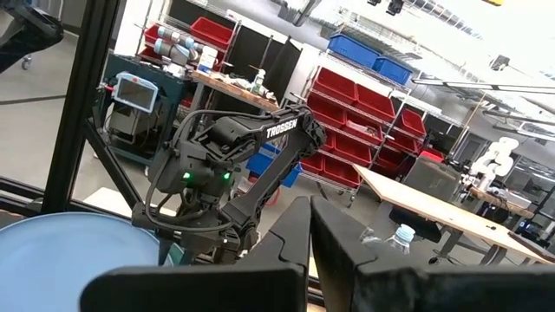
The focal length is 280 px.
| the surface at (252, 30) vs the surface at (219, 166) farther | The surface at (252, 30). |
| nearer the camera, the surface at (344, 241) or the surface at (392, 42) | The surface at (344, 241). |
| the surface at (81, 131) distance from lens | 0.51 m. |
